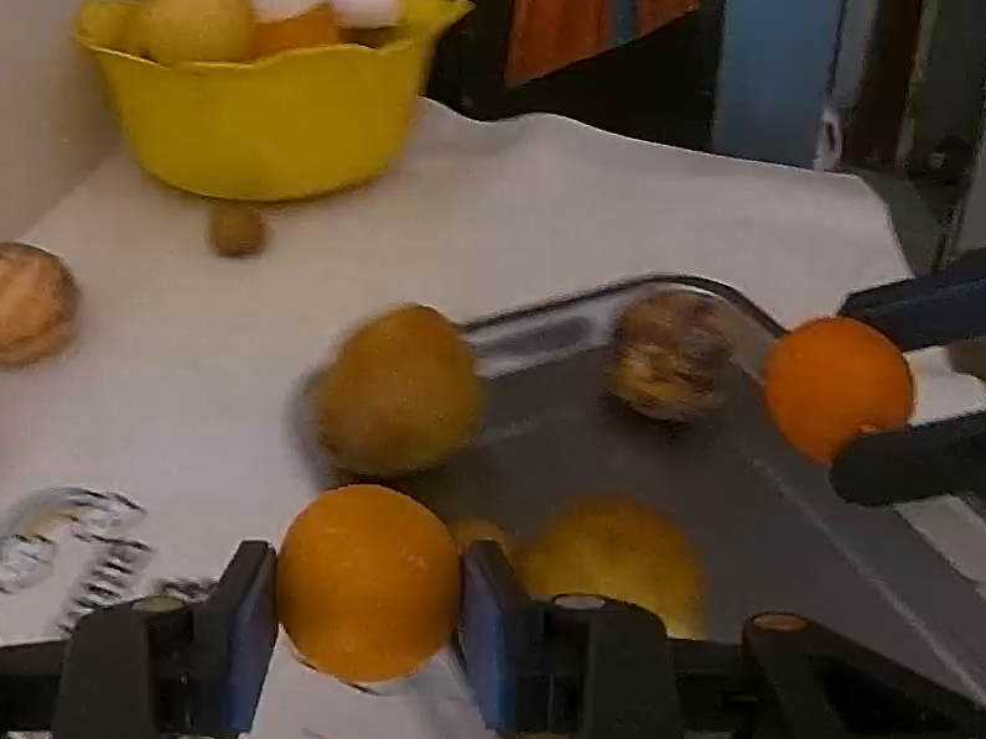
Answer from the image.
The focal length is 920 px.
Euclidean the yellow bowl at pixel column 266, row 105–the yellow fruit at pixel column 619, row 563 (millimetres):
295
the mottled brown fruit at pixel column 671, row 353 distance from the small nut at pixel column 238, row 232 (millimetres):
225
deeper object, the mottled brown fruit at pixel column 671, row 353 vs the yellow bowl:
yellow bowl
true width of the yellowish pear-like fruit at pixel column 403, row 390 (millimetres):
61
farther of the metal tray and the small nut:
small nut
